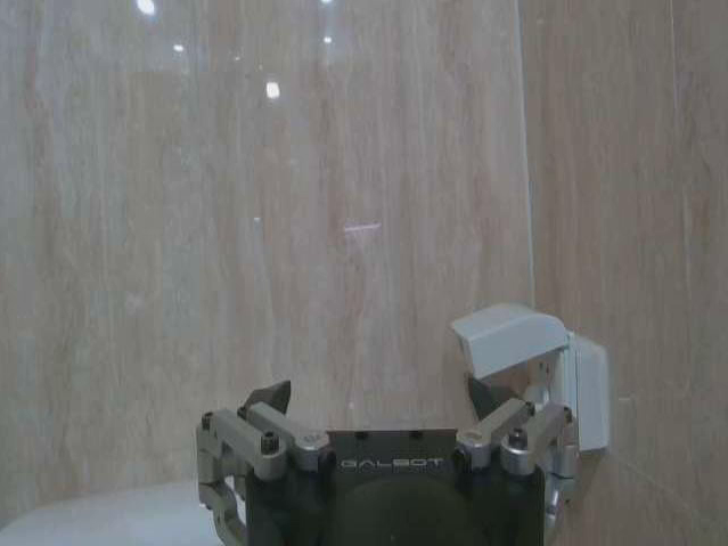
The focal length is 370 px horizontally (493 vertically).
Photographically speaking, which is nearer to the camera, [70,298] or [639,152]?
[639,152]

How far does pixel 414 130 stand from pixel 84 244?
17.67 inches

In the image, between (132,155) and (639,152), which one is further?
(132,155)

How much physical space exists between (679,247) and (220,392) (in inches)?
20.23

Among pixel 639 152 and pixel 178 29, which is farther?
pixel 178 29

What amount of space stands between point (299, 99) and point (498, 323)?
1.084 ft

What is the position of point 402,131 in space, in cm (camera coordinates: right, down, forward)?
(5.2, -14.4, 50.3)

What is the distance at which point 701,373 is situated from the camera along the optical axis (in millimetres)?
303

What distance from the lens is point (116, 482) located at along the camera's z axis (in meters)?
0.482

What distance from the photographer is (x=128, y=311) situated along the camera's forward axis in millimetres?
489

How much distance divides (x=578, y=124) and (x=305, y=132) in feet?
1.085

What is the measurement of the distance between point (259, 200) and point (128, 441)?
296mm

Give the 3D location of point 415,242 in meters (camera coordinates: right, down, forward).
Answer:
(0.069, -0.031, 0.500)

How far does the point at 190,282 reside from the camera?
488 millimetres

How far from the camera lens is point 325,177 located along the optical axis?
49.7 centimetres

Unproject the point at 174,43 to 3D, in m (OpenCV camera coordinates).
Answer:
(-0.245, -0.222, 0.477)

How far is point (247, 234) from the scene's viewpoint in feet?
1.611

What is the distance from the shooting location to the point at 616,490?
1.297ft

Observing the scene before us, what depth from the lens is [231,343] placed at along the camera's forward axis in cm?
49.1

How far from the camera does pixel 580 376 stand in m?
0.386

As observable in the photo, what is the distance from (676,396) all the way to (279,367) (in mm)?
427
